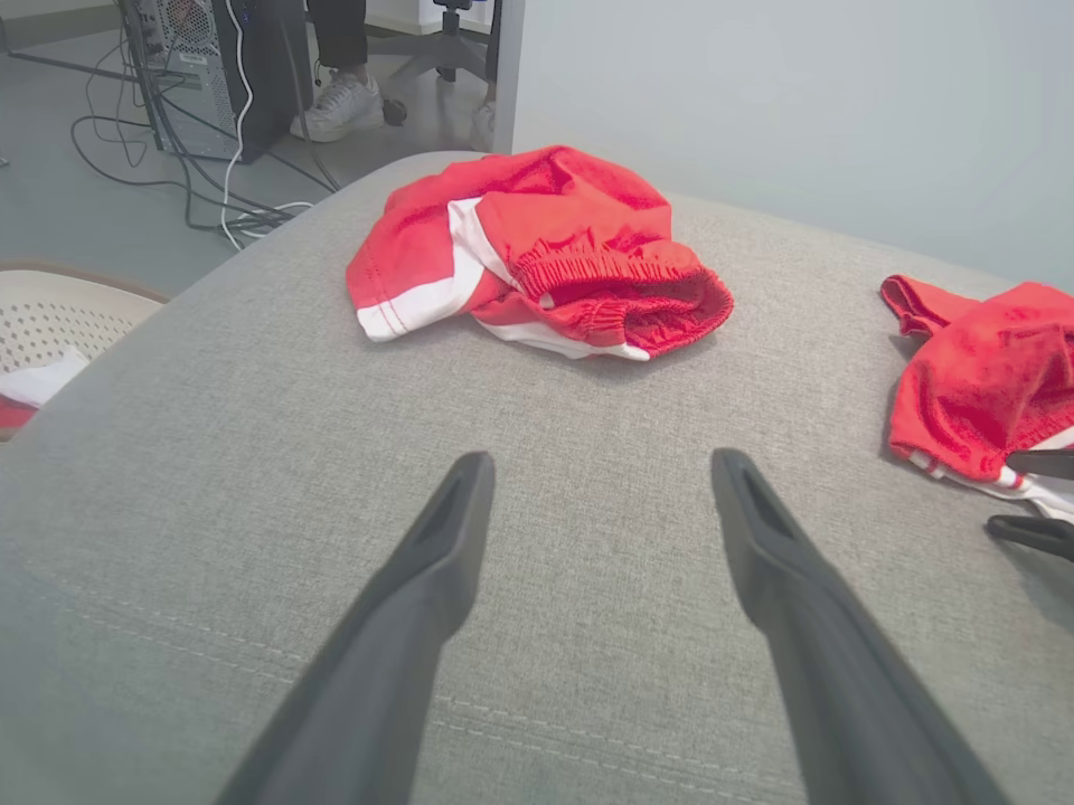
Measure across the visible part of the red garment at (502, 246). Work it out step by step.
Physical span: about 17.4 cm
Endpoints: (369, 235), (699, 263)
Apparent span = sqrt((699 - 369)^2 + (263 - 235)^2) = 331 px
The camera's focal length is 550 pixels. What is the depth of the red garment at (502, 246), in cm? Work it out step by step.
Distance = focal length * physical span / apparent span = 550 * 17.4 / 331 = 28.9 cm
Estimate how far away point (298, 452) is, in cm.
21.3
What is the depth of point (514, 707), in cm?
17.5
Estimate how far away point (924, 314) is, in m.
0.334
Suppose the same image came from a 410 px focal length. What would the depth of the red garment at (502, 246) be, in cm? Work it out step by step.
Distance = focal length * physical span / apparent span = 410 * 17.4 / 331 = 21.6 cm
